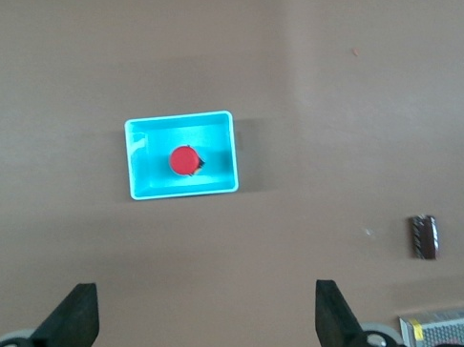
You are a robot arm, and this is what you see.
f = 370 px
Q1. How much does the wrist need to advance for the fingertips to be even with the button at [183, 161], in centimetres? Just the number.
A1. 32.6

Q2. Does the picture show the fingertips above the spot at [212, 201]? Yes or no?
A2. No.

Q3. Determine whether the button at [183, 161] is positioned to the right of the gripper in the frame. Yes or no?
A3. No.

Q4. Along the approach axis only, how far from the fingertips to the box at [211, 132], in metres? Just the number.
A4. 0.409

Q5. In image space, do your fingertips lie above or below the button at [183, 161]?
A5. Below.

